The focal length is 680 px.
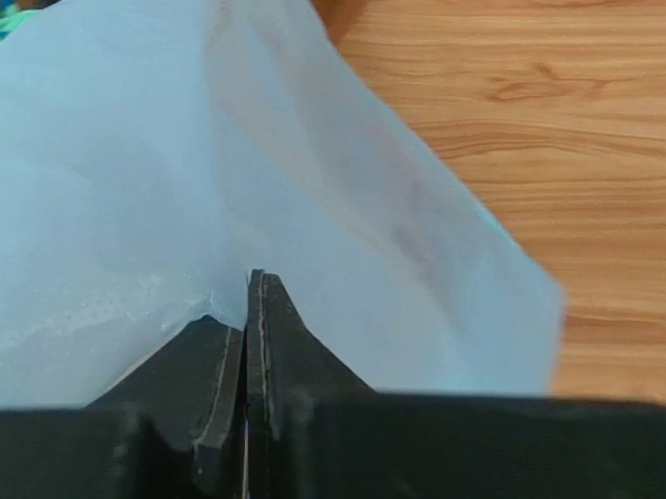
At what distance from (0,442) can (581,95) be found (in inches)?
21.02

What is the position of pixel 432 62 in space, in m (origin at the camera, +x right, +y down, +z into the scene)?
(0.073, -0.139, 0.512)

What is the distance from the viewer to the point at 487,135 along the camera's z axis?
1.651 ft

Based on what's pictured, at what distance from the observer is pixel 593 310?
484 mm

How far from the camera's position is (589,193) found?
50.0cm

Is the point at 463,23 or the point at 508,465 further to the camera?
the point at 463,23

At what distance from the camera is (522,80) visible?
0.513 meters

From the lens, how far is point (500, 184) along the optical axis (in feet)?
1.630

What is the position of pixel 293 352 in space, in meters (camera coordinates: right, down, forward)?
(-0.006, 0.015, 0.100)

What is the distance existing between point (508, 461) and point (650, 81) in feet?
1.801

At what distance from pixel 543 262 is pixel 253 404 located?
1.413 feet

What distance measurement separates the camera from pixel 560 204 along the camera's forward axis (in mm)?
497

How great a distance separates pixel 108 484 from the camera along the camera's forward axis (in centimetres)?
3.4

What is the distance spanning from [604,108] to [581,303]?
14.4 cm

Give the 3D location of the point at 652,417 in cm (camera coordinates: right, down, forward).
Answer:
(1.6, 0.8, 3.7)

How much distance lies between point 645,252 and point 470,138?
0.140 metres

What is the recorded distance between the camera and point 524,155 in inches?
19.77

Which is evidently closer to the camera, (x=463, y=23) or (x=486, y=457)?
(x=486, y=457)

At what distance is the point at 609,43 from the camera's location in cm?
52.3

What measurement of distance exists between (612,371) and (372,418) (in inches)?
18.99
